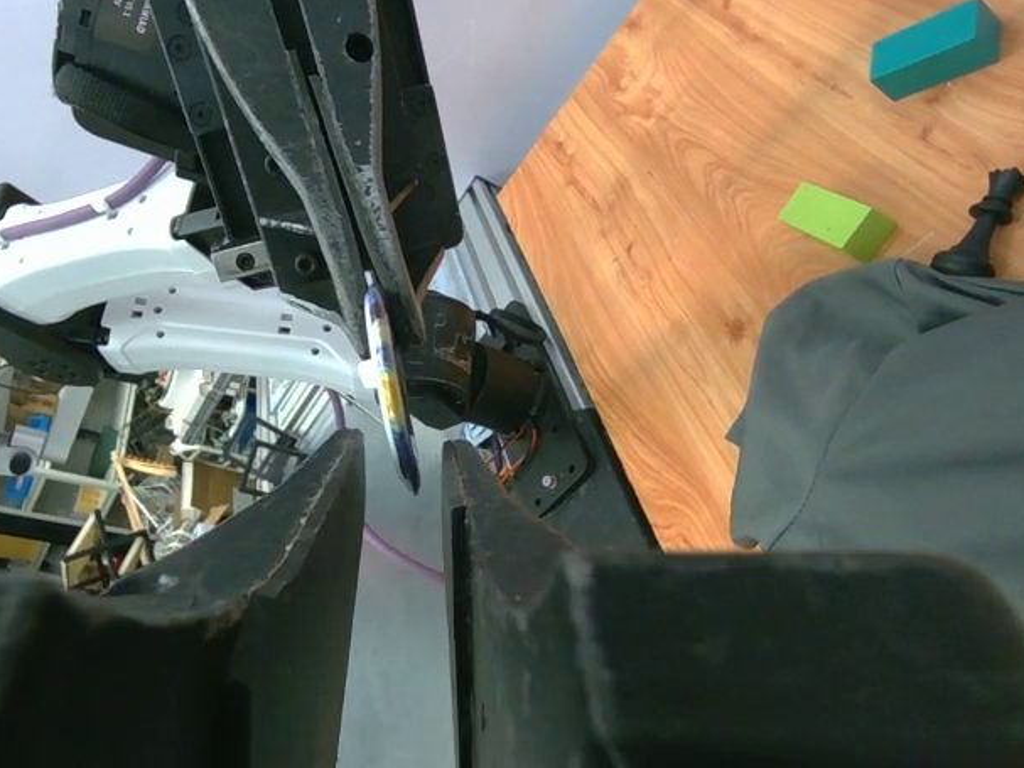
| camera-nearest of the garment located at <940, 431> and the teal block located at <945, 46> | The garment. |
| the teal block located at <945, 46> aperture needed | 3.3 cm. |
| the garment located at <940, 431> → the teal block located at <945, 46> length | 20.3 cm. |
